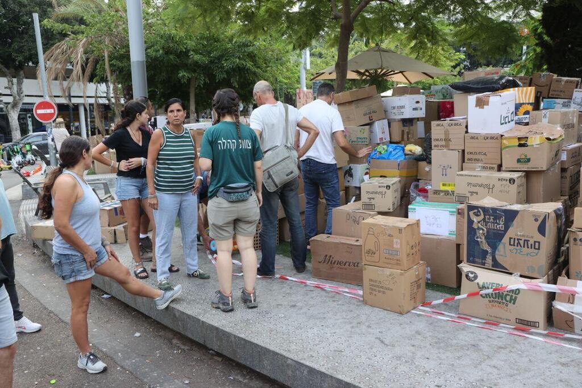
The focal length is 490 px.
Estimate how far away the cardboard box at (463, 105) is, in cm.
577.3
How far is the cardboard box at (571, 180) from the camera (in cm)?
518.4
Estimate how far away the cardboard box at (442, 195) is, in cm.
501.8
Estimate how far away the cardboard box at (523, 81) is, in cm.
686.3
